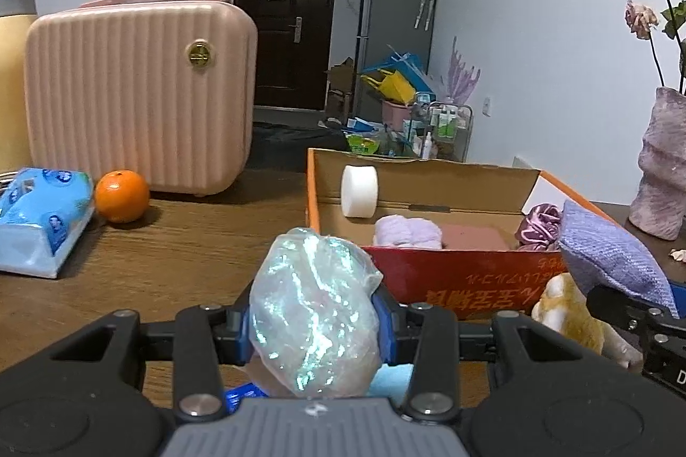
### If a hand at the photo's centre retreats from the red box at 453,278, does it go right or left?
Left

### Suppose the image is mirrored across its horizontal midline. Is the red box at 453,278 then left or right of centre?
Right

